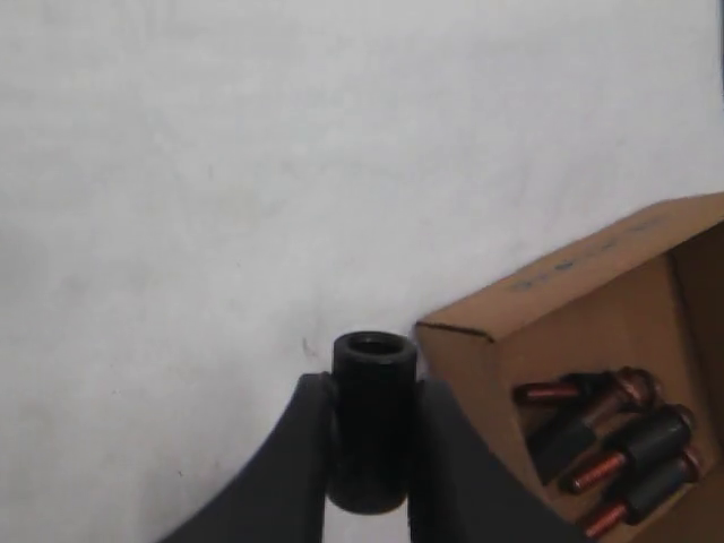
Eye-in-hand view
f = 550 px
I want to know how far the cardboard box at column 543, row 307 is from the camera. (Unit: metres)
0.188 m.
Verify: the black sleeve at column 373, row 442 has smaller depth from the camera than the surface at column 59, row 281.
Yes.
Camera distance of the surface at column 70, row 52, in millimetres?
166 mm.
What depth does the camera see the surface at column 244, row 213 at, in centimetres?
19.0 cm.
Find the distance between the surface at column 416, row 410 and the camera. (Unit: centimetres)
10.4 cm.
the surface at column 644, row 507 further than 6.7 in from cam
Yes.
